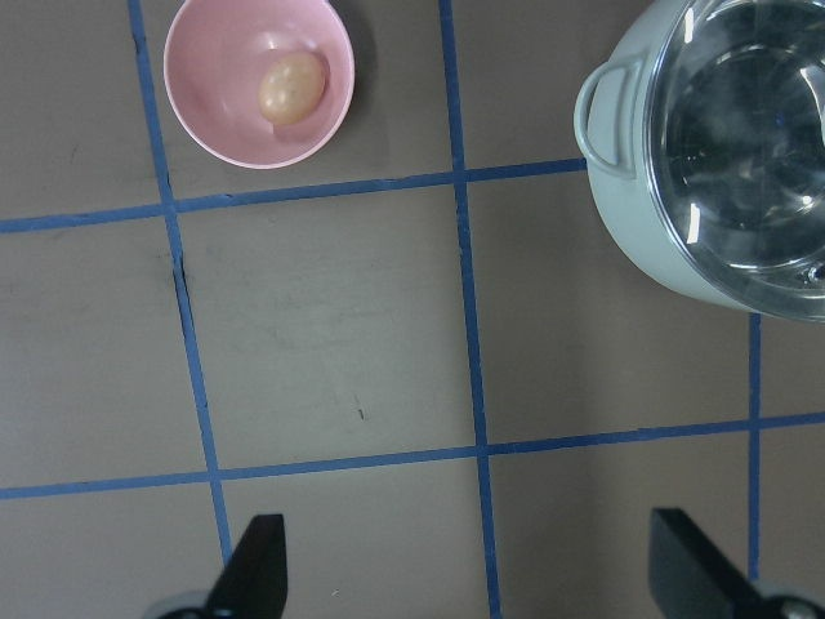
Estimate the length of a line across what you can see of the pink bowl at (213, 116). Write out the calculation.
True size ≈ 13.2 cm
Opposite edges: (165, 84), (353, 84)
Apparent size = 353 - 165 = 188 px
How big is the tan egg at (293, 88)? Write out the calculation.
True size ≈ 6.0 cm
Opposite edges: (264, 117), (322, 60)
Apparent size = √((322 - 264)² + (117 - 60)²) = 81 px
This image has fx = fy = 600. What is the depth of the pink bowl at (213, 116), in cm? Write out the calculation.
Distance = focal length · true size / apparent size = 600 · 13.2 / 188 = 42.1 cm
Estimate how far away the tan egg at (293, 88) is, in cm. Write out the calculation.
Distance = focal length · true size / apparent size = 600 · 6.0 / 81 = 44.4 cm
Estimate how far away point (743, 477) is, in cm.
52.7
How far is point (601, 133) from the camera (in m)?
0.399
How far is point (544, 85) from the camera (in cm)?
46.9
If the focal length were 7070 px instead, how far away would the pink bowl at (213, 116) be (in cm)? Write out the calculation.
Distance = focal length · true size / apparent size = 7070 · 13.2 / 188 = 496.4 cm
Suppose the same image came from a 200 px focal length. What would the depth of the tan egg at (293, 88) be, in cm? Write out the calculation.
Distance = focal length · true size / apparent size = 200 · 6.0 / 81 = 14.8 cm
